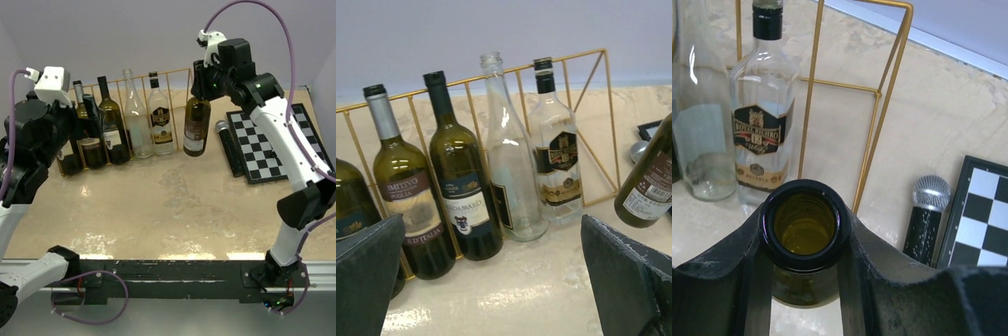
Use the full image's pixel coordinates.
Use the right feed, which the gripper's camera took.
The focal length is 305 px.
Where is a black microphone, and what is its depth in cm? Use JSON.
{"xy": [926, 210], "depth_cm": 40.9}
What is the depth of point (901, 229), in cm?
44.6
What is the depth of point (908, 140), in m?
0.463
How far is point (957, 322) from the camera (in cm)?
3.3
